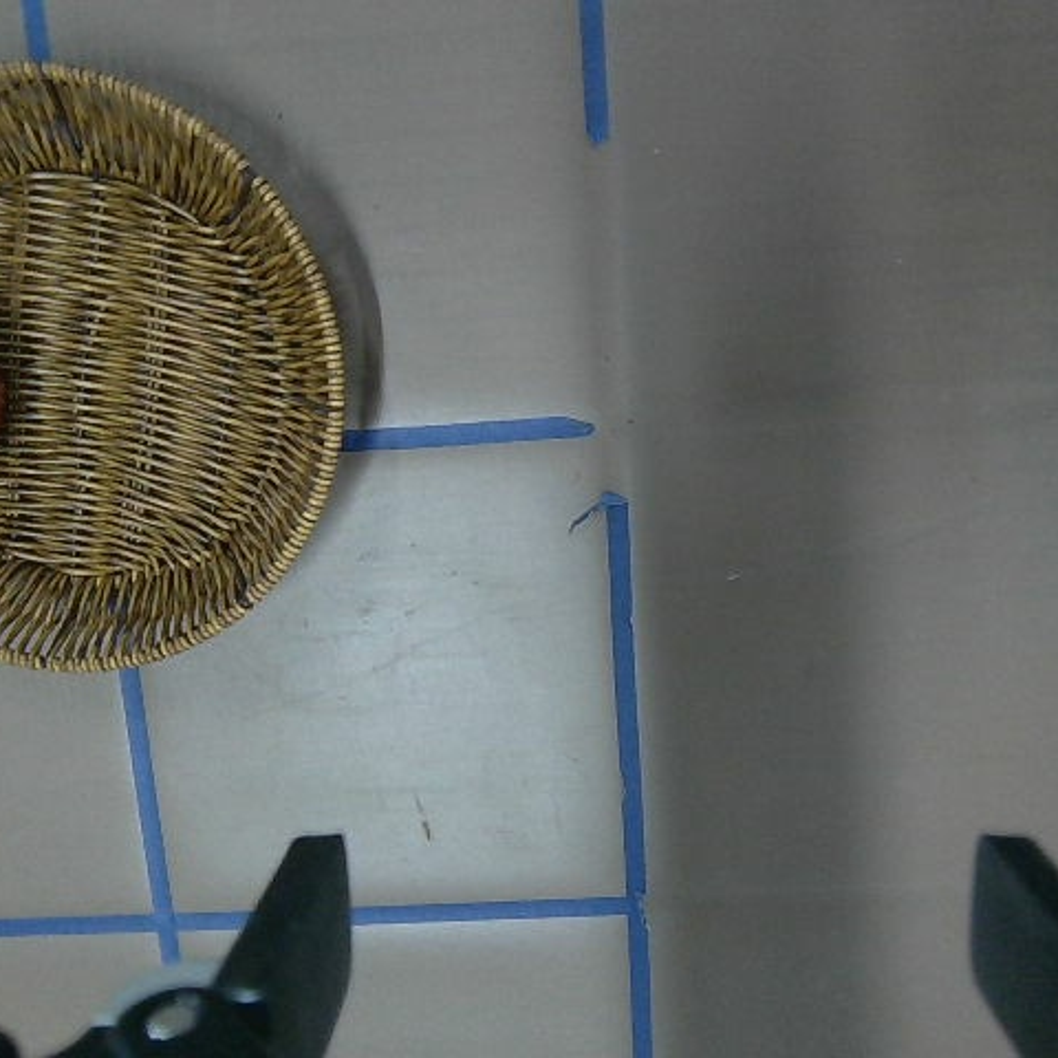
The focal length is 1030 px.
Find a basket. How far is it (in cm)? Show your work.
Pixel: (139, 285)
Endpoints: (94, 73), (94, 668)
Span in pixels = 668 - 73 = 595 px
True span ≈ 25.3 cm
Distance = focal length * true span / span in pixels = 1030 * 25.3 / 595 = 43.8 cm
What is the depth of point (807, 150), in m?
0.438
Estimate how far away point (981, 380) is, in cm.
45.7
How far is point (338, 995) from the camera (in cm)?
13.4
